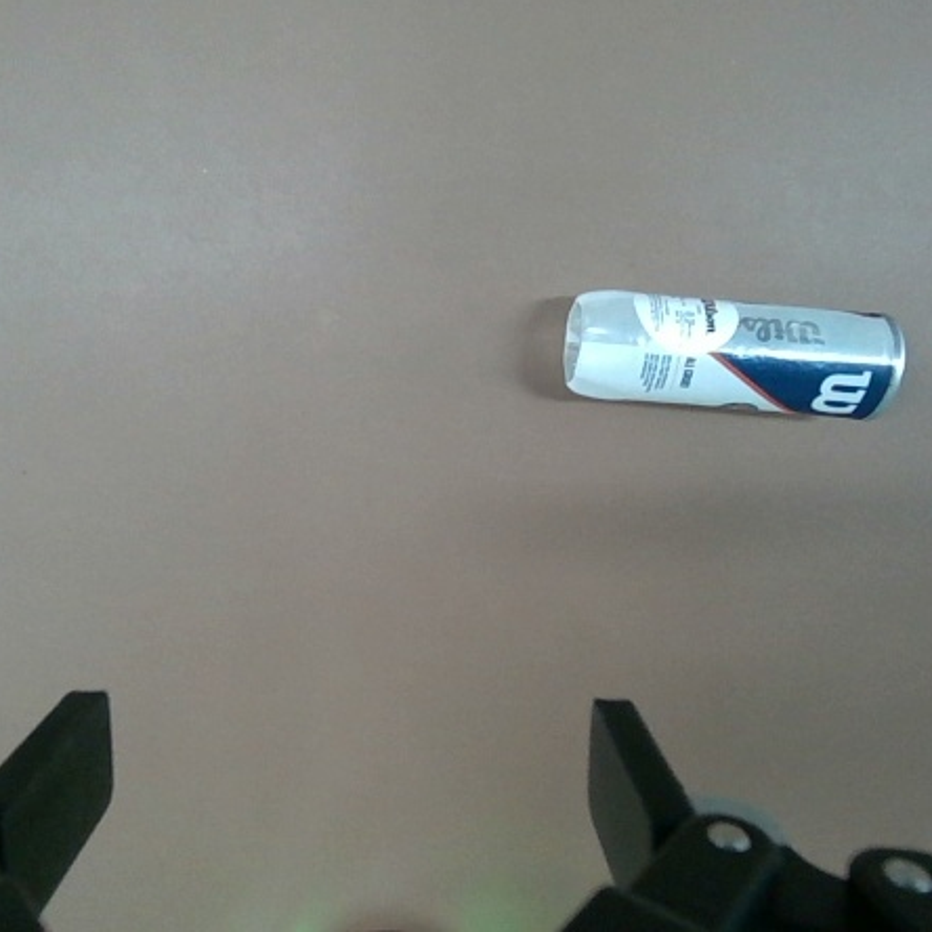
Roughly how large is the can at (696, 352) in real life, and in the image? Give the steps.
Actual size ≈ 22.4 cm
Endpoints: (564, 342), (905, 369)
Size in the image = √((905 − 564)² + (369 − 342)²) = 342 px
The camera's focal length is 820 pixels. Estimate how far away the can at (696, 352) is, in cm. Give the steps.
Distance from the camera = focal length × actual size ÷ size in the image = 820 × 22.4 ÷ 342 = 53.7 cm
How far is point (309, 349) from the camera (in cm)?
61.4
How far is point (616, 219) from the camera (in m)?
0.591
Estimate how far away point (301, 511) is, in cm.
63.6
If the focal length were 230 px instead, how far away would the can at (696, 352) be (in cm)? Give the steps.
Distance from the camera = focal length × actual size ÷ size in the image = 230 × 22.4 ÷ 342 = 15.1 cm
